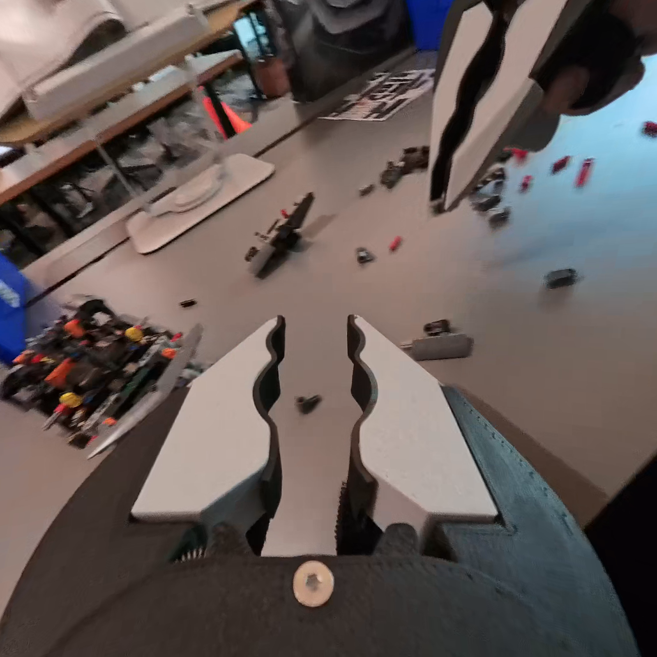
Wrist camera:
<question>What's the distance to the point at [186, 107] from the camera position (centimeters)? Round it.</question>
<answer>499 centimeters.</answer>
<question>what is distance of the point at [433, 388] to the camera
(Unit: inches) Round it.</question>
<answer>4 inches.</answer>
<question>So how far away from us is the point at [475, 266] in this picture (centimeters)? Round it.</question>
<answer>25 centimeters.</answer>
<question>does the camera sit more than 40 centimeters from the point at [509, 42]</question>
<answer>No.</answer>
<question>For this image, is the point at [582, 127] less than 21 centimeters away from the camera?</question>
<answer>No.</answer>
